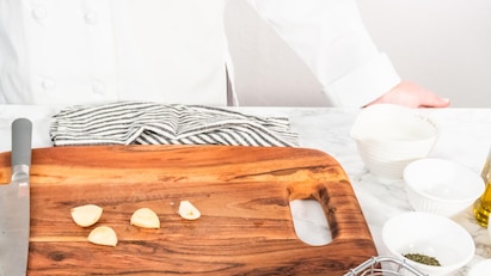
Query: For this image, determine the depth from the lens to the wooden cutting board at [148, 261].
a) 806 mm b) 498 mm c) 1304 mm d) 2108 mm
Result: a) 806 mm
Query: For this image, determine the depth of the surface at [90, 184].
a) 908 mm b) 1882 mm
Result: a) 908 mm
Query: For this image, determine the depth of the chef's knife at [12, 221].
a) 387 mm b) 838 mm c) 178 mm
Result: b) 838 mm
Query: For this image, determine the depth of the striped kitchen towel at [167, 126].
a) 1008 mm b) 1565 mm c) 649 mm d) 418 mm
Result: a) 1008 mm
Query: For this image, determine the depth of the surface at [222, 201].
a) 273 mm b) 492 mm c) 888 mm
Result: c) 888 mm
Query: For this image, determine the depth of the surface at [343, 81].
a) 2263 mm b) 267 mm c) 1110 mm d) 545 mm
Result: c) 1110 mm
